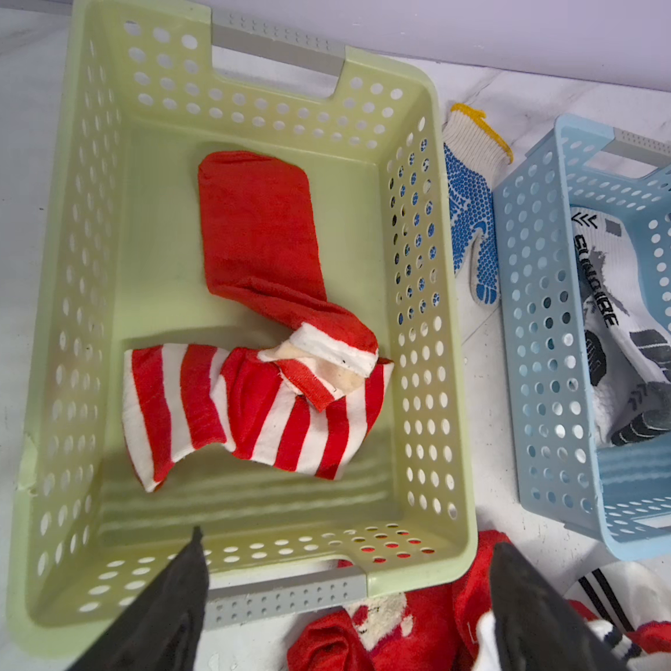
Along the tool axis, the green basket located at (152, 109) sits beyond the tool tip by 24.4 cm.
The TCP, moving up or down in the tool frame to center on the green basket, needs to go 10.0 cm up.
The green basket is positioned to the gripper's left.
